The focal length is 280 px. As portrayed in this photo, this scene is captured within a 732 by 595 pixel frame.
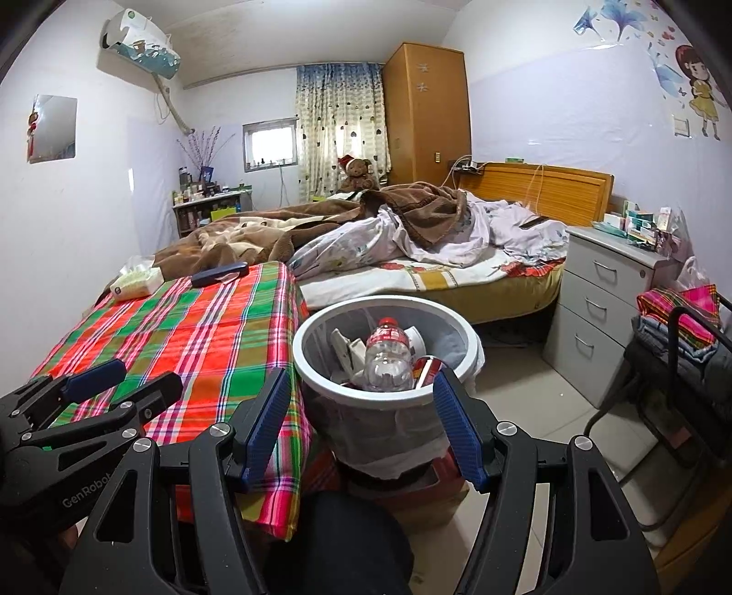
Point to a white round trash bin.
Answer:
(320, 375)

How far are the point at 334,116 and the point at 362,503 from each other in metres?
3.037

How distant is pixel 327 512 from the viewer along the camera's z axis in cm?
22.2

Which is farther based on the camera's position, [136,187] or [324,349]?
[136,187]

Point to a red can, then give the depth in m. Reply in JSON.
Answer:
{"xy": [428, 366], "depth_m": 0.351}

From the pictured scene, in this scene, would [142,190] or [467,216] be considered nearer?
[467,216]

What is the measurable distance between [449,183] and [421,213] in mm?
1258

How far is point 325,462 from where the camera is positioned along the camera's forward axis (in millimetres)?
315

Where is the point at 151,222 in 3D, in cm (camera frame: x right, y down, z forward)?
(-168.6, -65.4, 176.5)

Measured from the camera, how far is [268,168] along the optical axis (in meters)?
2.593

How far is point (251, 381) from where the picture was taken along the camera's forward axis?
30.2cm

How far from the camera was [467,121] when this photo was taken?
6.340 feet

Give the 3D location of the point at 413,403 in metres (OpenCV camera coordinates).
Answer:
(0.054, 0.098, 0.258)

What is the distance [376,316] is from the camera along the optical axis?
1.549 feet

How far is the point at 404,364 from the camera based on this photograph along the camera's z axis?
1.126 feet

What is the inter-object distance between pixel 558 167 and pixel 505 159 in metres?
0.602

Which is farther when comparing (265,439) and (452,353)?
(452,353)

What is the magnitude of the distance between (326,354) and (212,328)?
194mm

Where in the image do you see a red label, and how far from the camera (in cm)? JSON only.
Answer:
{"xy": [387, 336], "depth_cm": 35.8}

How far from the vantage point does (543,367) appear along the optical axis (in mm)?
964
